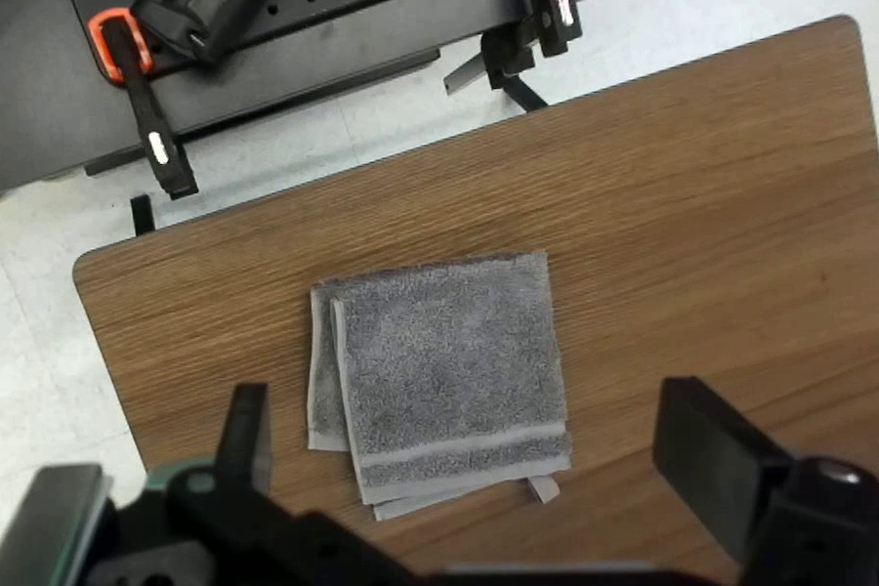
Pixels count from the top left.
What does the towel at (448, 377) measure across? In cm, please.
20.5

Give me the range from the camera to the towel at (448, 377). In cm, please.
56.4

